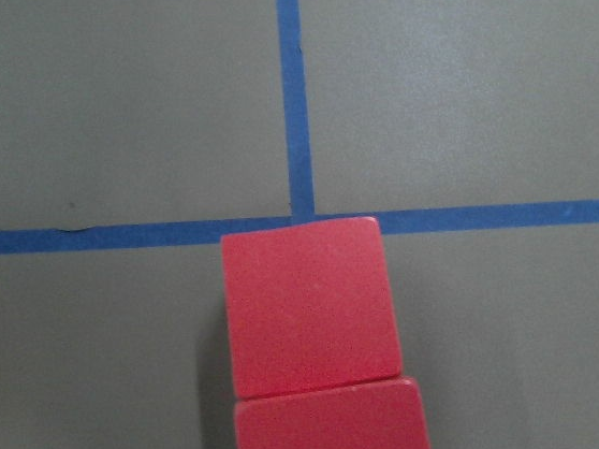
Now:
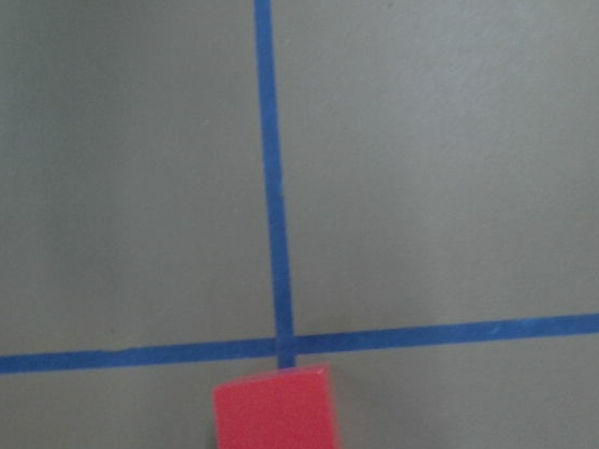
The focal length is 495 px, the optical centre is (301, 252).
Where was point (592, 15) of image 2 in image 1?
out of view
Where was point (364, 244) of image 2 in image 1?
[405, 107]
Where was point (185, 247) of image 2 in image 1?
[175, 104]
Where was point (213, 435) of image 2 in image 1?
[203, 341]
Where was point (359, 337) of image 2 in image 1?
[399, 218]
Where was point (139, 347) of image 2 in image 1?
[106, 226]
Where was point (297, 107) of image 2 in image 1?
out of view
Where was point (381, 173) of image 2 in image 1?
[425, 27]
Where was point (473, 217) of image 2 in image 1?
[536, 80]
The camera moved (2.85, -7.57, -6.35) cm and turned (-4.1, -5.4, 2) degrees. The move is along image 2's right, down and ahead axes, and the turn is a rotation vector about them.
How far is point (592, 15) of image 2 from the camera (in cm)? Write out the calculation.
In image 1: out of view, so can't triangulate
Estimated depth ≈ 27.2 cm
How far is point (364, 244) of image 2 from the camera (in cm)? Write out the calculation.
In image 1: (405, 107)
Lens distortion: small
Without the rotation = (405, 107) rotated by (4.1, 5.4, -2) degrees = (452, 59)
Shift in y = 59 − 244 = -185 px
Pixels from centre = 59 − 252 = -193 px
Depth = (focal length × move down − pixels from centre × move ahead) / shift = (495 × (-7.57) − (-193) × (-6.35)) / (-185) = (-3747.15 − 1225.55) / (-185) = -4972.7 / (-185) = 26.9 cm
